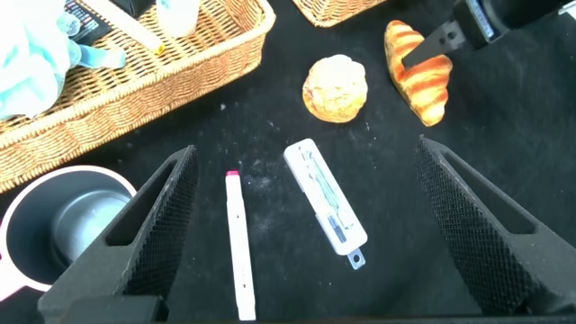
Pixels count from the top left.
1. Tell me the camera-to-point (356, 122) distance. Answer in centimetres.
approx. 36.0 cm
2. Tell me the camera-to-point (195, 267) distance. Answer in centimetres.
approx. 26.3 cm
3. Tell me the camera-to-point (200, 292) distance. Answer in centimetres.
approx. 25.8 cm
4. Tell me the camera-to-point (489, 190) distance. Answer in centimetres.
approx. 8.6 cm
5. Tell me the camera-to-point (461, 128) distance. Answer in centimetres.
approx. 40.2 cm
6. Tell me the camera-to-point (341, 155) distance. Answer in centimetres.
approx. 34.0 cm
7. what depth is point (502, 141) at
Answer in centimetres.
approx. 41.4 cm
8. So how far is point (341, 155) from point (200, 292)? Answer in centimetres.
approx. 20.6 cm
